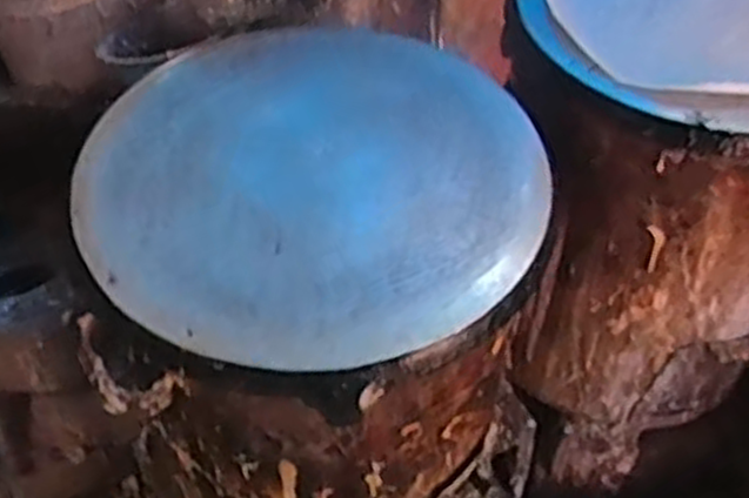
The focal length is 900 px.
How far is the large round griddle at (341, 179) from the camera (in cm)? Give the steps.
Edge pixels: (69, 200), (554, 200)
True size ~ 39.2 cm
Size in the image = 554 - 69 = 485 px
Distance = focal length * true size / size in the image = 900 * 39.2 / 485 = 72.7 cm
